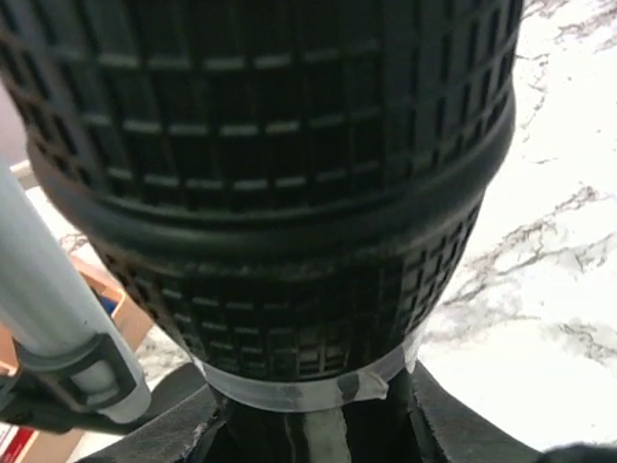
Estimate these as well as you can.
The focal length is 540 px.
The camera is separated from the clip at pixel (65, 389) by 224 millimetres.
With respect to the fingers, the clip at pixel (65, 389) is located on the left.
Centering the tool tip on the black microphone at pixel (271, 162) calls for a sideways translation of 2 millimetres left.
